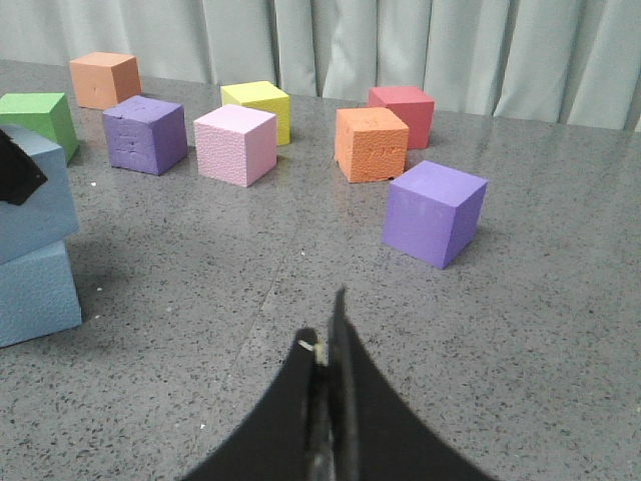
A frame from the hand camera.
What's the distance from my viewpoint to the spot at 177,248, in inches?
approx. 16.4 in
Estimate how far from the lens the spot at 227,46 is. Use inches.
approx. 29.3 in
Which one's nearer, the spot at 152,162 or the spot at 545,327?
the spot at 545,327
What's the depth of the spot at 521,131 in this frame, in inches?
approx. 26.5 in
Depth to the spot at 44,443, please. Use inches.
approx. 10.4 in
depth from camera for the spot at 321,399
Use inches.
approx. 3.6 in
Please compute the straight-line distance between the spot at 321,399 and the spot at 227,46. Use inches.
approx. 28.9 in
